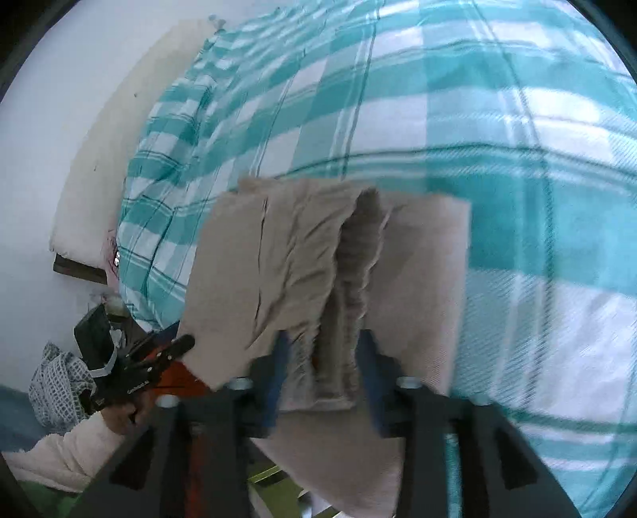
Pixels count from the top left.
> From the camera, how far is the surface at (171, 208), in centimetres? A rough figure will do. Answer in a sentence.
The surface at (171, 208) lies at roughly 63 cm from the camera.
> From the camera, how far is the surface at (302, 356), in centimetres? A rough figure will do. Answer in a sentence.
The surface at (302, 356) lies at roughly 14 cm from the camera.
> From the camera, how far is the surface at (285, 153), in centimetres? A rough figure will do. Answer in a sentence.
The surface at (285, 153) lies at roughly 30 cm from the camera.
